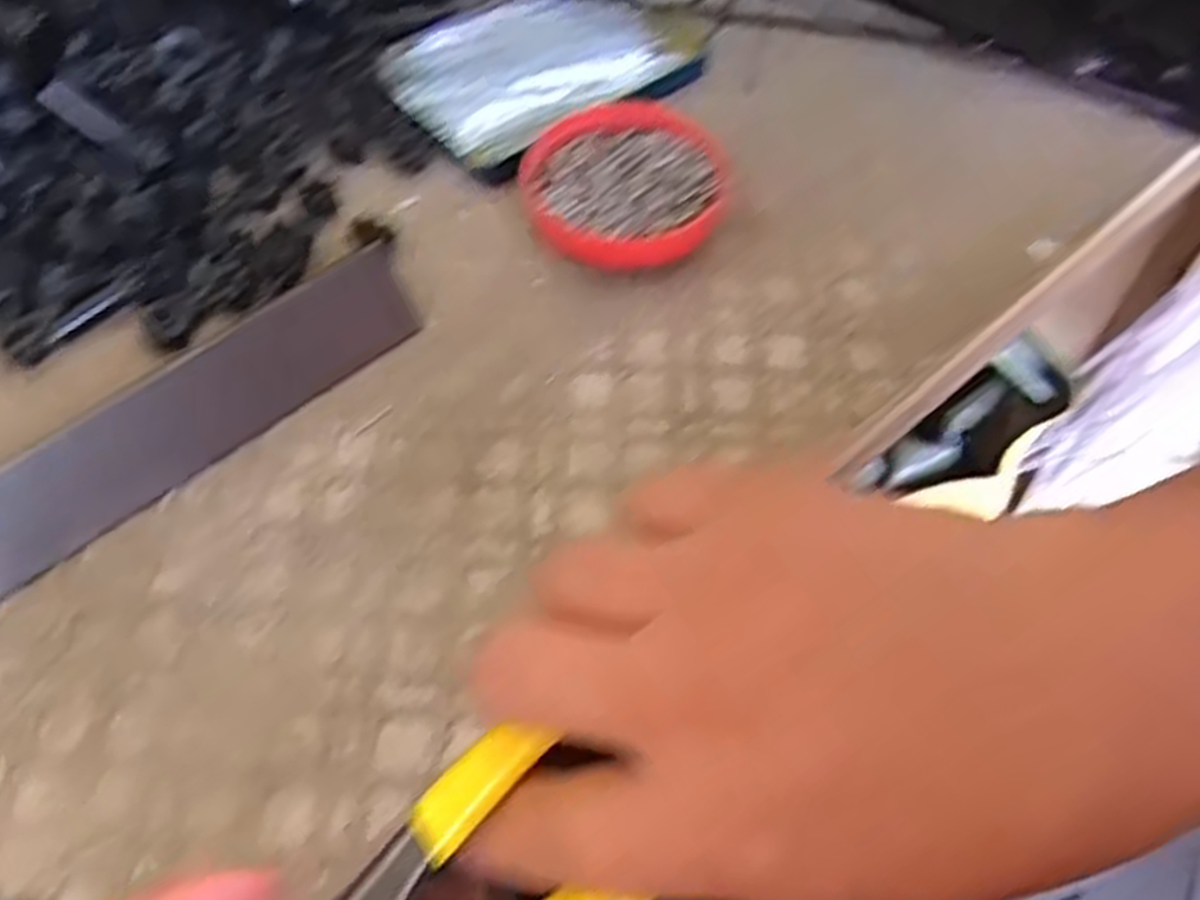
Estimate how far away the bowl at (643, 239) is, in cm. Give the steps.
Edges: (517, 180), (730, 181)
Actual size ≈ 8.3 cm
Size in the image = √((730 - 517)² + (181 - 180)²) = 213 px
Focal length ≈ 1050 px
Depth = focal length · actual size / size in the image = 1050 · 8.3 / 213 = 40.9 cm
